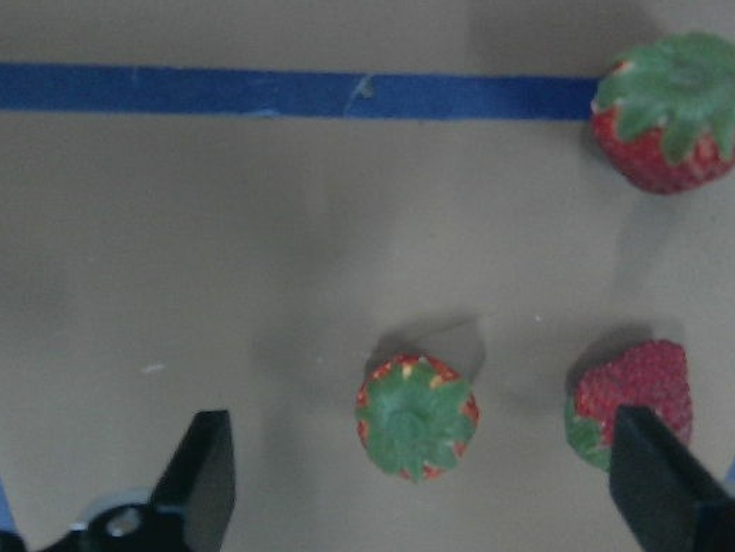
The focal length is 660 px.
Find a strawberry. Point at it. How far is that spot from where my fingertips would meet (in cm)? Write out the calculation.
Where the fingertips would meet: pixel (420, 429), depth ≈ 15.9 cm
Strawberry: pixel (678, 112), depth ≈ 12.4 cm
Ahead = object depth - fingertip depth = 12.4 - 15.9 = -3.5 cm
Right of the fingertips ≈ 4.6 cm
Down from the fingertips ≈ -6.8 cm
Straight-line distance = sqrt(ahead^2 + right^2 + down^2) = sqrt((-3.5)^2 + 4.6^2 + (-6.8)^2) = 8.9 cm
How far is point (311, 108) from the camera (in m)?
0.141
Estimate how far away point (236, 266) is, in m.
0.158
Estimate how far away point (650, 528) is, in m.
0.125
